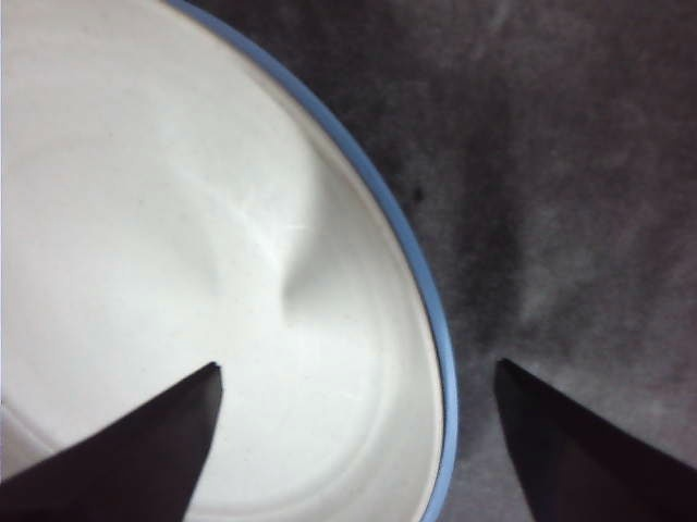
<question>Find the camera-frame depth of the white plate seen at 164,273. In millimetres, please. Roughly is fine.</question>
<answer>156</answer>
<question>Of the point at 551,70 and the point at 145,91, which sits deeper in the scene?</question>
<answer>point at 145,91</answer>
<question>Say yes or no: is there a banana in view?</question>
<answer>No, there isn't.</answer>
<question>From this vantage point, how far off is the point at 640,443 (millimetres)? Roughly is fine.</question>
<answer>82</answer>
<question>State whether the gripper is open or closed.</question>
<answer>The gripper is open.</answer>
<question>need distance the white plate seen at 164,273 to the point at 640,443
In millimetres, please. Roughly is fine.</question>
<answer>134</answer>
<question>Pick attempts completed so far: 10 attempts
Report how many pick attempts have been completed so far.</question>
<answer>So far, 10 attempts have been completed.</answer>
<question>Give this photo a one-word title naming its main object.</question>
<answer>Plate</answer>
